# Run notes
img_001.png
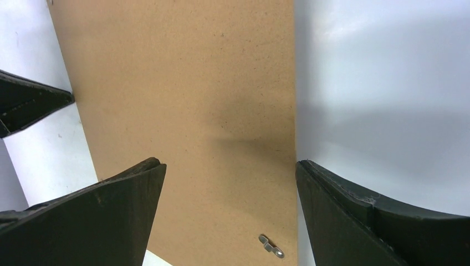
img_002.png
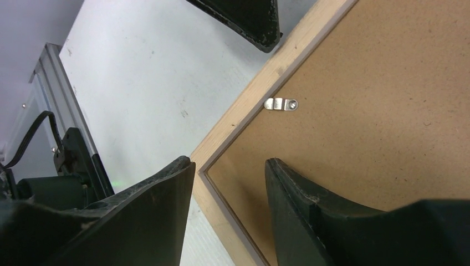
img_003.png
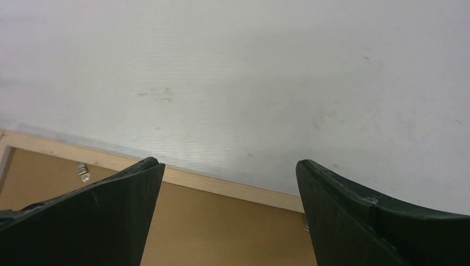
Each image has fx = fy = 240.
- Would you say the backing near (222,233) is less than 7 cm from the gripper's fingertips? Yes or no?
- No
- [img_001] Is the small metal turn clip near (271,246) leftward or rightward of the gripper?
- Right for the small metal turn clip near (271,246).
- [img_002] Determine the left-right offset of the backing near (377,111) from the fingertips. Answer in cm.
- 8.0 cm right to line up with the backing near (377,111).
